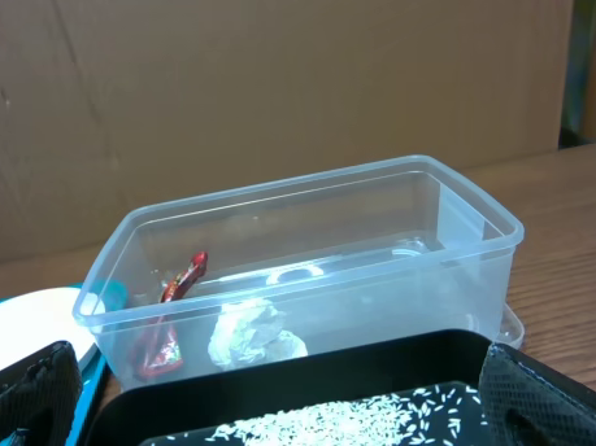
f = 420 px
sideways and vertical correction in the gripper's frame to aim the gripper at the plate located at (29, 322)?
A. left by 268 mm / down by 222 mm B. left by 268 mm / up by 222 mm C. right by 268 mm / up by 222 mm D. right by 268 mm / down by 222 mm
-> A. left by 268 mm / down by 222 mm
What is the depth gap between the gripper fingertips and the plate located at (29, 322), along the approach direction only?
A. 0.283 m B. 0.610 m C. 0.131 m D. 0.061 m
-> A. 0.283 m
